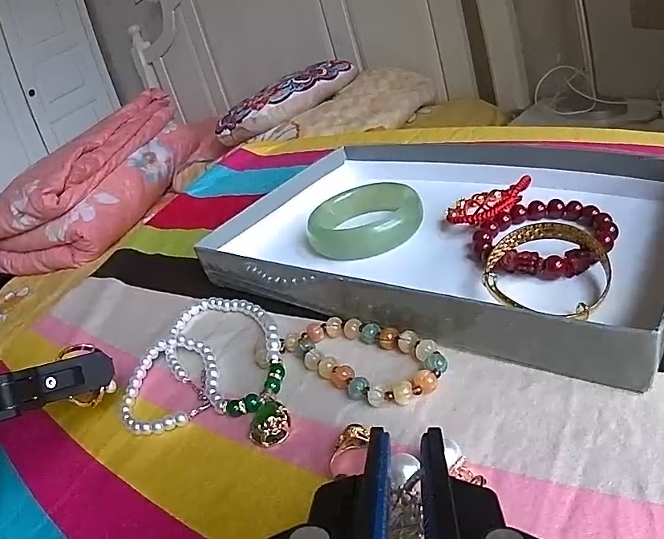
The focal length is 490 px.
1. quick q: point x=546, y=496 farther from cam than the red knot located at x=489, y=207?
no
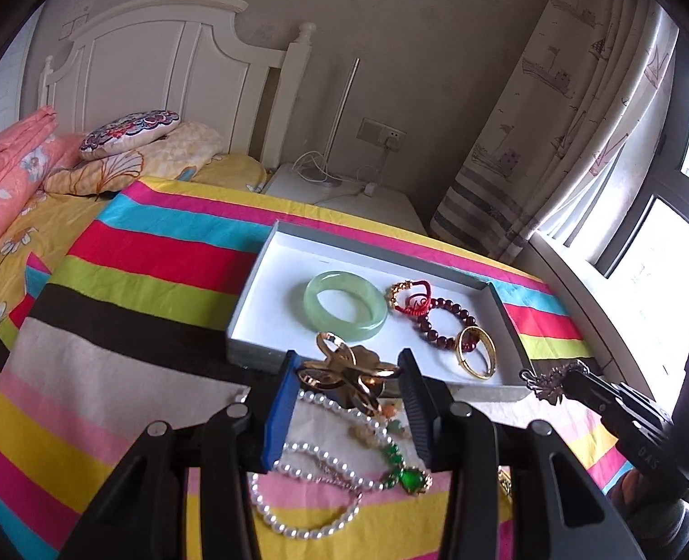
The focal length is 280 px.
2. quick q: point x=320, y=83 farther from cam than the gold flower brooch located at x=346, y=369?
yes
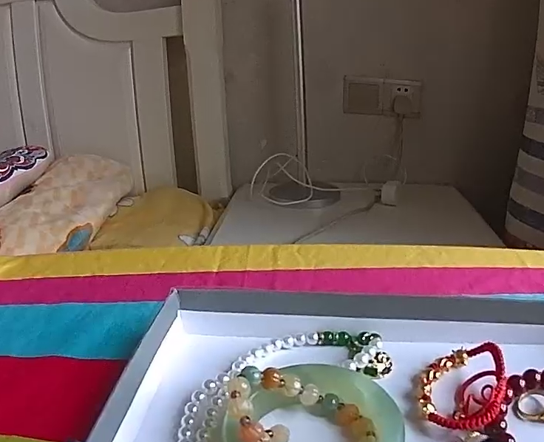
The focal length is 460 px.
3. quick q: point x=442, y=202 farther from cam than point x=77, y=258?
yes
